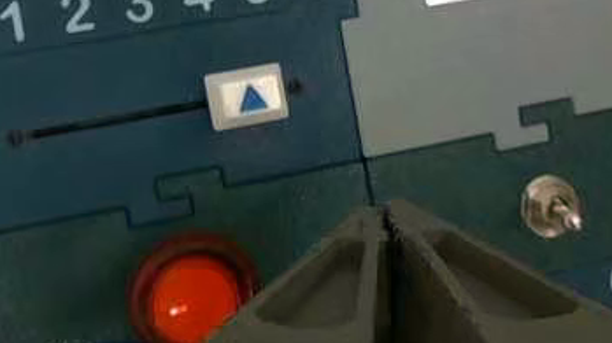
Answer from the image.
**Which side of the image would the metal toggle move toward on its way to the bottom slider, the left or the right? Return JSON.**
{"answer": "left"}

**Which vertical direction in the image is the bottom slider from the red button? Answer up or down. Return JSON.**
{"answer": "up"}

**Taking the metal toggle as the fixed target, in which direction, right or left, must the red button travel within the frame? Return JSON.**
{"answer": "right"}

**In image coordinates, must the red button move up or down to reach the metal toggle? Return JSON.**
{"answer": "up"}

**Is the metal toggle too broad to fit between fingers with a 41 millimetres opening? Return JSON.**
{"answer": false}

